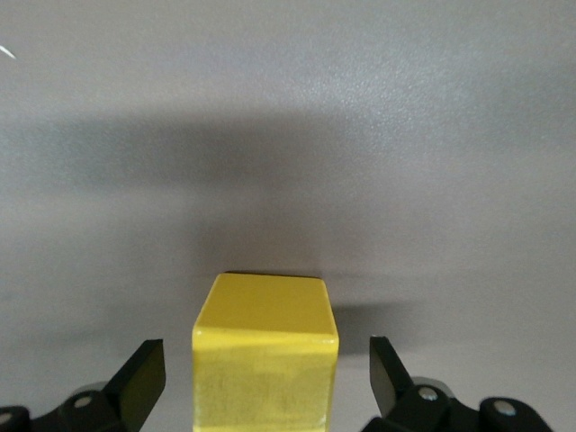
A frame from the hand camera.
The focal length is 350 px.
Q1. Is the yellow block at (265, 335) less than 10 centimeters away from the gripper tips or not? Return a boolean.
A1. true

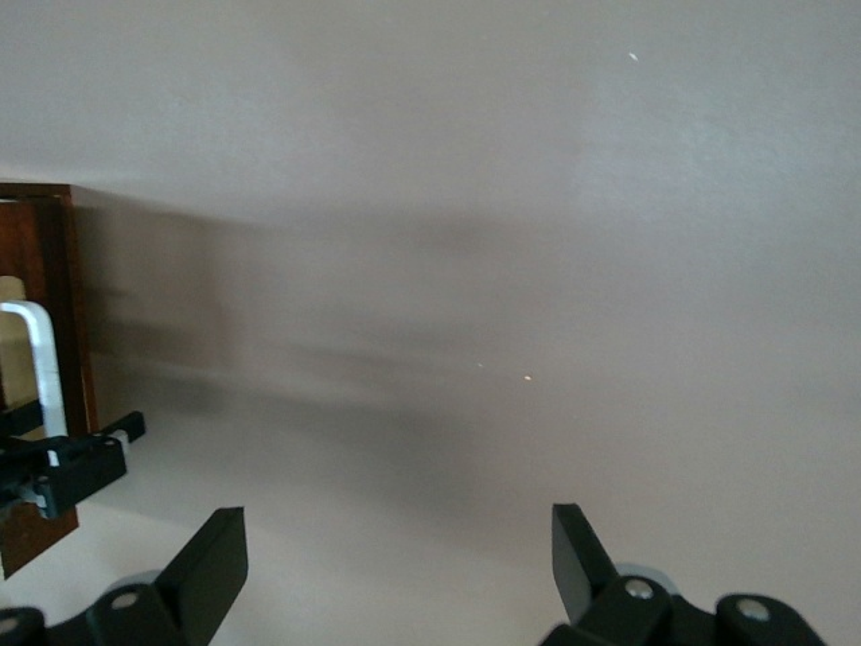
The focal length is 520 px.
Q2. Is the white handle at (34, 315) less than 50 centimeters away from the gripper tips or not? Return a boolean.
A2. true

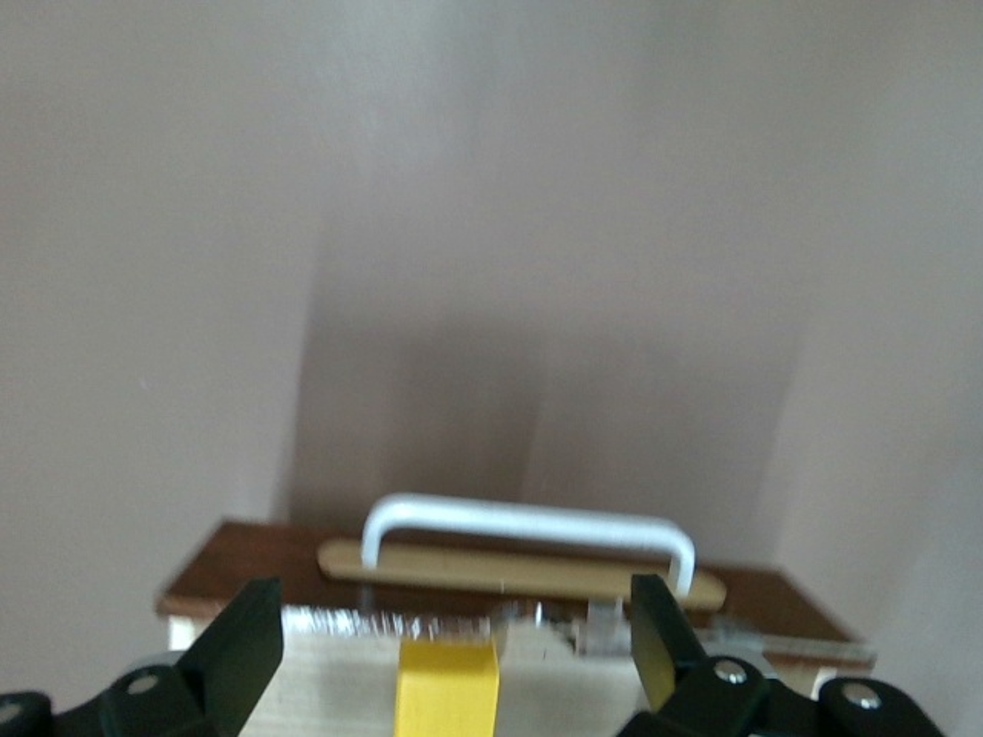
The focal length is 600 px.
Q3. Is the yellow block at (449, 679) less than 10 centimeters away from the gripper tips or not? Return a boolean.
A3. false

